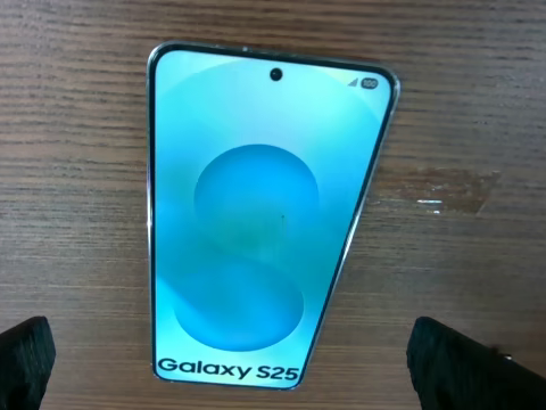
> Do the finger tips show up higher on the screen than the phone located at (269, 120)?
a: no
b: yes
a: no
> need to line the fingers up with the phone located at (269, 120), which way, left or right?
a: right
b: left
a: right
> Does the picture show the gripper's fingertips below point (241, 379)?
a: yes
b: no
b: no
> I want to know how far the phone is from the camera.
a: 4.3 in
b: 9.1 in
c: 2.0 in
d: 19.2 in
a: 4.3 in
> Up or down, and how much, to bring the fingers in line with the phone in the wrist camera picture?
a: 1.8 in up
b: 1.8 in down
a: 1.8 in up
